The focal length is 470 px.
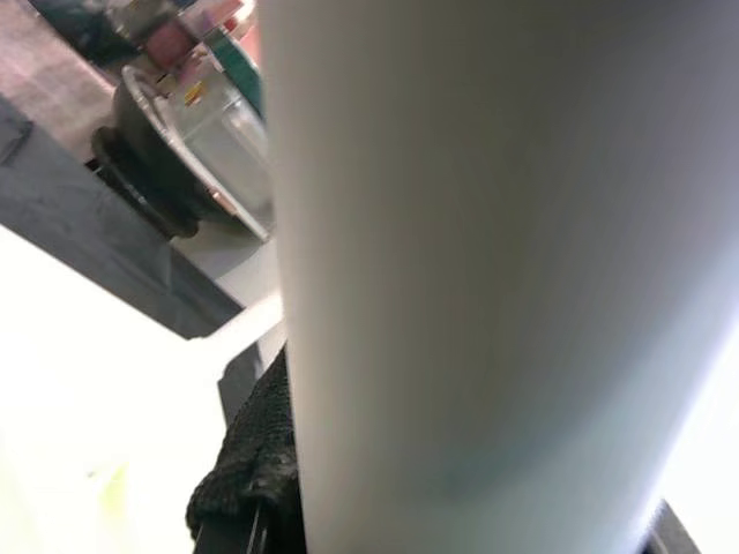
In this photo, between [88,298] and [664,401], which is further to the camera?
[88,298]

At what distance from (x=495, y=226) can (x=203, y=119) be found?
90.3 centimetres

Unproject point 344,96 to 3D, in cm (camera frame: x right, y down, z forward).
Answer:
(-0.3, -1.6, 4.2)

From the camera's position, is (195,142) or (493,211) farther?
(195,142)

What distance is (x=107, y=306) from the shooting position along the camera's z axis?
434 millimetres

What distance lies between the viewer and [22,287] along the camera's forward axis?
349 mm

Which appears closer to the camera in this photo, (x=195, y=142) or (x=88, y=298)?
(x=88, y=298)

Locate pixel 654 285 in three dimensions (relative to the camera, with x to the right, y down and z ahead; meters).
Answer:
(0.026, 0.001, 0.043)

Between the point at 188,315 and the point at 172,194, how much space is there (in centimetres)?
34.1

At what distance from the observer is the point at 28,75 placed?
37.04 inches

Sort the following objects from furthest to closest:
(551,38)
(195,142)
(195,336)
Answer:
(195,142), (195,336), (551,38)

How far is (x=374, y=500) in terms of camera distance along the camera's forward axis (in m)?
0.054

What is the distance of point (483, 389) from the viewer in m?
0.046

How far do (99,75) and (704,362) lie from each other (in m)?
1.232

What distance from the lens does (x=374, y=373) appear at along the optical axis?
0.048m

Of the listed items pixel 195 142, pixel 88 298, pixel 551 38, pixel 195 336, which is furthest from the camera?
pixel 195 142

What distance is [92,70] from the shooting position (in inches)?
39.04

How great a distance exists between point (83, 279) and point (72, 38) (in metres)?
0.797

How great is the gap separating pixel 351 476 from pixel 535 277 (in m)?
0.031

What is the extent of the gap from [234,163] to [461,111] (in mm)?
904

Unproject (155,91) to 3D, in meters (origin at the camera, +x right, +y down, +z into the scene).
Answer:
(-0.459, -0.390, 0.986)

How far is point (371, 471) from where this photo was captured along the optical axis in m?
0.052

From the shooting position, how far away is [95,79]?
0.993m
